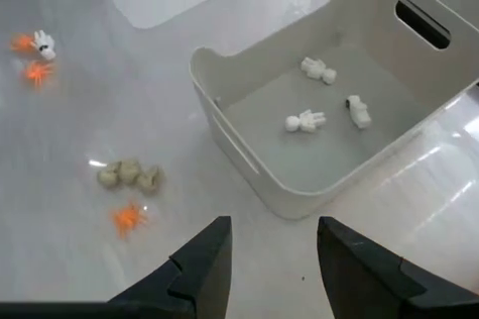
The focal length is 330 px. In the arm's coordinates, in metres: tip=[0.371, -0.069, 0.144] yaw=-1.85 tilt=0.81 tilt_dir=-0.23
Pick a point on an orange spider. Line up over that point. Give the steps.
Orange spider: pixel (128, 217)
Where the gripper would land: (275, 290)
Error right in the image ≈ -0.115 m
Error up in the image ≈ 0.054 m
Image right, in the arm's axes = (cos(yaw), sin(yaw)) = (cos(-1.85), sin(-1.85)) = (-0.276, -0.961)
Image up, in the arm's axes = (-sin(yaw), cos(yaw)) = (0.961, -0.276)
Move = error right · image right + error up · image up = -0.115 · (-0.276, -0.961) + 0.054 · (0.961, -0.276) = (0.084, 0.096) m
Target = tip + move = (0.371, -0.069) + (0.084, 0.096) = (0.455, 0.027) m
Length of the move = √(0.084² + 0.096²) = 0.128 m
Lined up to begin with (within 0.02 m)? 0.128 ≥ 0.02, so no
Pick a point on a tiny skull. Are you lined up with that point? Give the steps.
Tiny skull: pixel (43, 40)
Where the gripper would land: (275, 290)
Error right in the image ≈ -0.224 m
Error up in the image ≈ 0.232 m
Image right, in the arm's axes = (cos(yaw), sin(yaw)) = (cos(-1.85), sin(-1.85)) = (-0.276, -0.961)
Image up, in the arm's axes = (-sin(yaw), cos(yaw)) = (0.961, -0.276)
Move = error right · image right + error up · image up = -0.224 · (-0.276, -0.961) + 0.232 · (0.961, -0.276) = (0.285, 0.151) m
Target = tip + move = (0.371, -0.069) + (0.285, 0.151) = (0.656, 0.082) m
Length of the move = √(0.285² + 0.151²) = 0.323 m
Lined up (within 0.02 m)? 0.323 ≥ 0.02, so no
